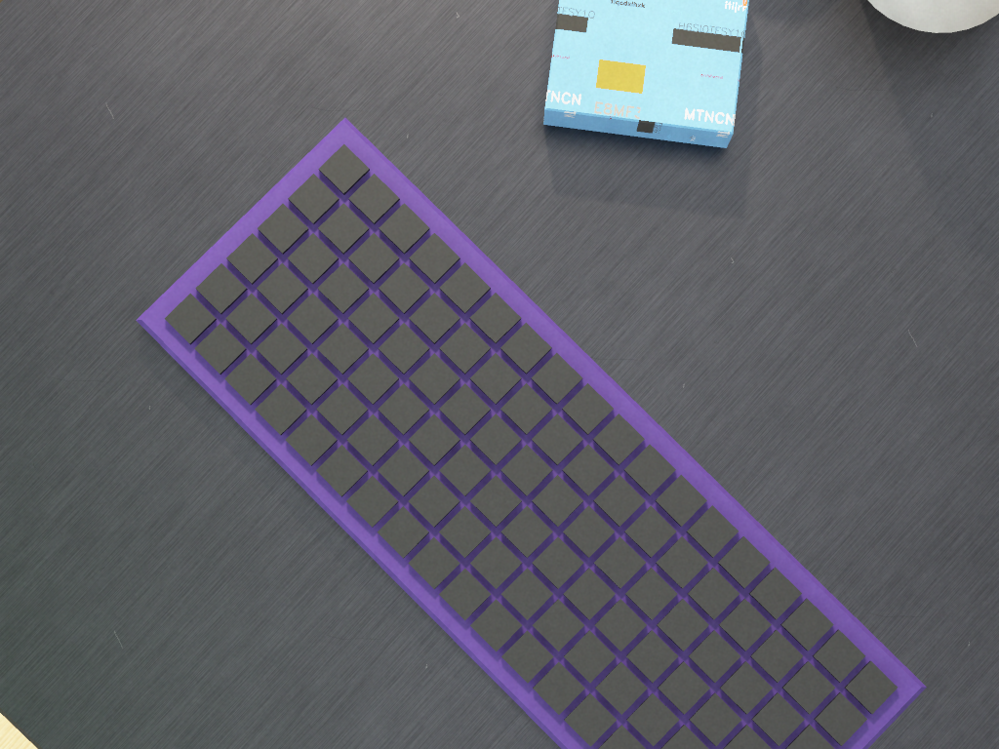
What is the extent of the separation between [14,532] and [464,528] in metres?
0.20

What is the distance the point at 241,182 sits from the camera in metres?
0.91

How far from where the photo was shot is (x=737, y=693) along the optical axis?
86.5 cm

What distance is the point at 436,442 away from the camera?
0.88 meters

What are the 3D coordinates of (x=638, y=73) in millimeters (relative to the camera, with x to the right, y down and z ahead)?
(61, -133, 890)

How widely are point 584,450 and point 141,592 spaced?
20.5 centimetres

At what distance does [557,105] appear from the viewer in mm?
888

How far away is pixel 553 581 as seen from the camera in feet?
2.86

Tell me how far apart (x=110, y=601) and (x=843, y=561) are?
0.32 meters

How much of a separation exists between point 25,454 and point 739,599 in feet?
1.05

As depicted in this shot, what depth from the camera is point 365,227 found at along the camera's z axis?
35.08 inches

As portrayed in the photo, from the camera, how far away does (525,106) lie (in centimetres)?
91.6

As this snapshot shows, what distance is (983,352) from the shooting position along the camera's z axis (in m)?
0.90

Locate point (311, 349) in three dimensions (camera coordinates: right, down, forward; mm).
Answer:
(-83, -11, 887)
